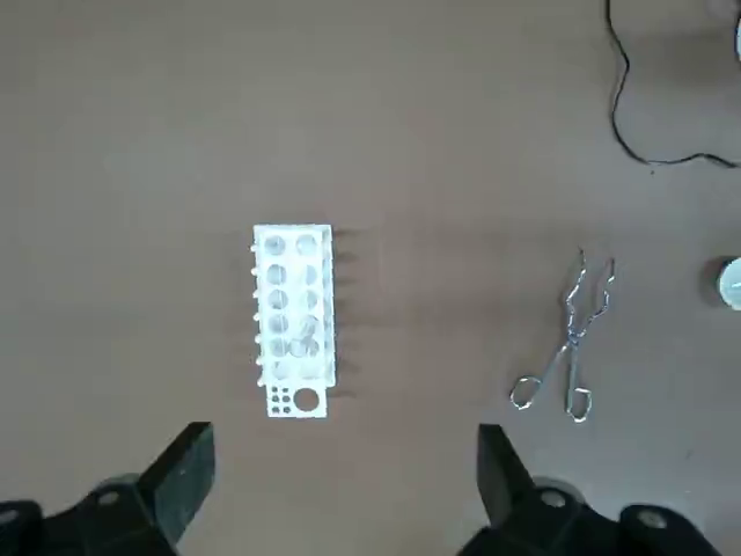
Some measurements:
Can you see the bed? Nope.
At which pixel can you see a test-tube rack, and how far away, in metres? (293, 320), 0.509 meters
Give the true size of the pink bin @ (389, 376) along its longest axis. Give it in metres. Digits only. Not found.
